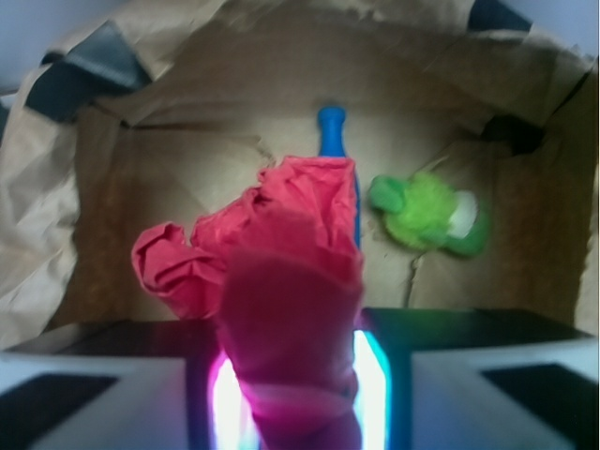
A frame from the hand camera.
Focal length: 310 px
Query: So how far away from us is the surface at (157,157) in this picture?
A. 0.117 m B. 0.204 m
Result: B
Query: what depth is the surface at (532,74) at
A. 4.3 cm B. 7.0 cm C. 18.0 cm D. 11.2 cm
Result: D
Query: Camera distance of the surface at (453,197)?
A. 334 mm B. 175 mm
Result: B
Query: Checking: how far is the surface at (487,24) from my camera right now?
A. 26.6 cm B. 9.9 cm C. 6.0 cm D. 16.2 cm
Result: B
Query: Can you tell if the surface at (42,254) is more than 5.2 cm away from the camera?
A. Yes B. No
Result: A
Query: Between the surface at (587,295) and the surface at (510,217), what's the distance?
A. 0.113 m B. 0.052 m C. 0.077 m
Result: A
